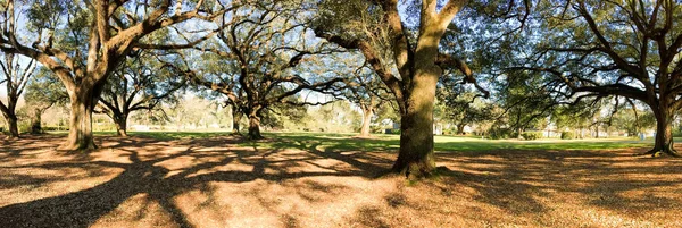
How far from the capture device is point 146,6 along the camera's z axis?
45.5 ft

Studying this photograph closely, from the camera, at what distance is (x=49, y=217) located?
4902mm

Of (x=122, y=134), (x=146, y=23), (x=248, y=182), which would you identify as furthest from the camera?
(x=122, y=134)

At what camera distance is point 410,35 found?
11211mm

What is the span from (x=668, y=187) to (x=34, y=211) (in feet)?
34.8

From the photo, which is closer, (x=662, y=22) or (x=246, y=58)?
(x=662, y=22)

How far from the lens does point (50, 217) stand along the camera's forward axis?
16.1ft

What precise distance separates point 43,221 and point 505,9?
1336 centimetres

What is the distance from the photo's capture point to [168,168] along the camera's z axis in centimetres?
915

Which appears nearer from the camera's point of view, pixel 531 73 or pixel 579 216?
pixel 579 216

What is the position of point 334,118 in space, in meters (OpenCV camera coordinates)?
(-1.16, 0.85, 65.44)

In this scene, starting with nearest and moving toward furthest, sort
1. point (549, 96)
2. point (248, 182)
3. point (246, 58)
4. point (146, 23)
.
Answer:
point (248, 182) < point (146, 23) < point (549, 96) < point (246, 58)

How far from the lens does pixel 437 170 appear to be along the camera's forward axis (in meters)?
8.06

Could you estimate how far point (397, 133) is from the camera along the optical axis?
165 feet

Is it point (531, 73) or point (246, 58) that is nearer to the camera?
point (531, 73)

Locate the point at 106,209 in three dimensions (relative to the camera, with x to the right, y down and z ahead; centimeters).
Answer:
(-359, 146, 538)

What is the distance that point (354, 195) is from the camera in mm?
6629

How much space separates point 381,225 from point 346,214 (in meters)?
0.71

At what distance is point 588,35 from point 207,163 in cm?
1600

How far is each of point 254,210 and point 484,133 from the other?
44.8 m

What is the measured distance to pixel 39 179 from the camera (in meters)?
7.41

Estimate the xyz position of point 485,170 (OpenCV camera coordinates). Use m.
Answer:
(4.00, 1.57, 9.73)

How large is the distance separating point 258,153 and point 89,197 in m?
7.66
